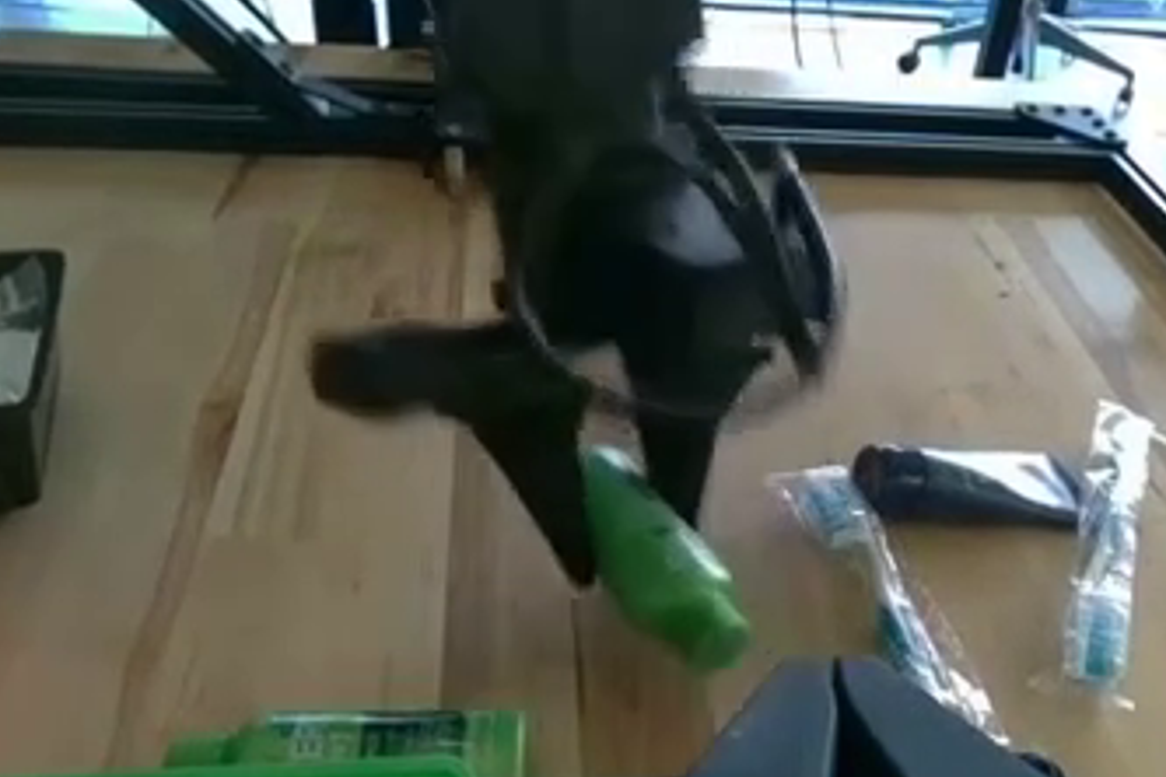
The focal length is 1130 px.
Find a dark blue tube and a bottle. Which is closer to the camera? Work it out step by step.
Dark blue tube: at (968, 484), depth ≈ 45.0 cm
Bottle: at (663, 572), depth ≈ 36.6 cm
Compare the depths: 36.6 < 45.0
Answer: bottle
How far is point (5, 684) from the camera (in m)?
0.345
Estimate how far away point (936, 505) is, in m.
0.445
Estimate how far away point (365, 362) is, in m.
0.309
